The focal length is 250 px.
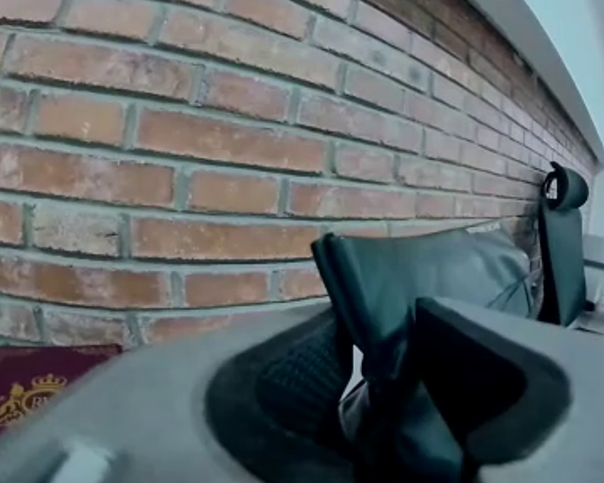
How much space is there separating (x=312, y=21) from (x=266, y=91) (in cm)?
12.3

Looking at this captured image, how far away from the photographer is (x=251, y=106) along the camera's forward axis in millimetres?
283

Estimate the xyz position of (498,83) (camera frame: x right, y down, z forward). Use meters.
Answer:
(0.484, -0.395, 0.427)

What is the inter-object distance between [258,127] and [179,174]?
0.343 feet

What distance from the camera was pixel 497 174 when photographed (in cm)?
50.4

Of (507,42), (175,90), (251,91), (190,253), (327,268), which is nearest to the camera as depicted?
(327,268)

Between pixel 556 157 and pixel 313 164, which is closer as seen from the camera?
pixel 313 164

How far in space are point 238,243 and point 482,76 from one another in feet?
2.009

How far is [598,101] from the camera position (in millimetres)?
520

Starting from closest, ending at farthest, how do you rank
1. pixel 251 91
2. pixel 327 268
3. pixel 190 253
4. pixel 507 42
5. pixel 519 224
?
1. pixel 327 268
2. pixel 251 91
3. pixel 190 253
4. pixel 507 42
5. pixel 519 224

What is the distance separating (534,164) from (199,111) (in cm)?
96.0

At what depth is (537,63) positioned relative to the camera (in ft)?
1.283

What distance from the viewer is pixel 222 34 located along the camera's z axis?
0.801 feet

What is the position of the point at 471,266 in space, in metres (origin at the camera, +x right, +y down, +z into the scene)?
(0.127, 0.025, 0.168)

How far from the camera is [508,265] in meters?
0.192

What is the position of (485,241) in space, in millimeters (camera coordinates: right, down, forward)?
(165, 7, 195)

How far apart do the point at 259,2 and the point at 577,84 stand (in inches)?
38.64

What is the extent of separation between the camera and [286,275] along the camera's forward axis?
0.362 meters

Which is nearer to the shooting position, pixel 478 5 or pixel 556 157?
pixel 478 5

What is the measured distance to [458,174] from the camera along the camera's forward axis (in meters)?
0.444

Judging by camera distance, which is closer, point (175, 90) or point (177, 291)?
point (175, 90)

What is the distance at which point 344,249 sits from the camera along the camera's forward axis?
0.332ft

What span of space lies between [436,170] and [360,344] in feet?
1.389
